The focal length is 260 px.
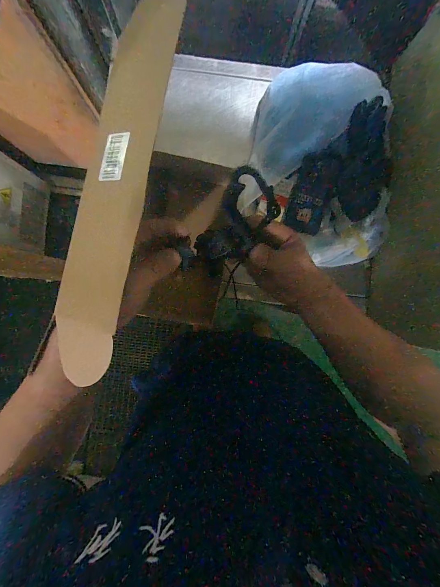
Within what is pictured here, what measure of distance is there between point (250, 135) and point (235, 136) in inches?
1.36

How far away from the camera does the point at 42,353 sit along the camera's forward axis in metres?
0.28

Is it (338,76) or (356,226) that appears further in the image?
(356,226)

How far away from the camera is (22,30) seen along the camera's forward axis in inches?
21.29

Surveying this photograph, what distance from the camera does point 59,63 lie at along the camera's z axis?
0.61m

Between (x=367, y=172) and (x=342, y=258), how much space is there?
0.19m

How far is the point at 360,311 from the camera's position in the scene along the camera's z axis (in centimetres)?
60.0

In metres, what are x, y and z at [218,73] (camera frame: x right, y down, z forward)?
(-0.003, -0.506, 0.589)

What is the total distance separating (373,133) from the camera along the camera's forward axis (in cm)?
53.6

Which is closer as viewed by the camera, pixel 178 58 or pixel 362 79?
pixel 362 79

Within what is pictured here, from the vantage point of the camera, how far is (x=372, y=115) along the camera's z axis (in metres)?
0.52

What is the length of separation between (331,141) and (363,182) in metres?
0.11

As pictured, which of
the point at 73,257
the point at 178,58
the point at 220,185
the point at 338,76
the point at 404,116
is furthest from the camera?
the point at 178,58

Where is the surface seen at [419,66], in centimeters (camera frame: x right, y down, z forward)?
(37.9, -43.3, 49.4)

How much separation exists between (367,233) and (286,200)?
0.19 m

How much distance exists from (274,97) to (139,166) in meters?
0.44

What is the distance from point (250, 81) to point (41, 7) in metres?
0.45

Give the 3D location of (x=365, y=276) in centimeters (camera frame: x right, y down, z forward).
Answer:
(32.7, -4.2, 59.9)

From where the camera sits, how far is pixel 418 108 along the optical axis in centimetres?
49.5

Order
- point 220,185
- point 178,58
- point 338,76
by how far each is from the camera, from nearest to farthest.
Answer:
point 220,185 → point 338,76 → point 178,58

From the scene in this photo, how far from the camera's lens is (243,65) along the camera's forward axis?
58.9cm

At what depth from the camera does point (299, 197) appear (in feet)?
1.89

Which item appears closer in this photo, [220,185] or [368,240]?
[220,185]
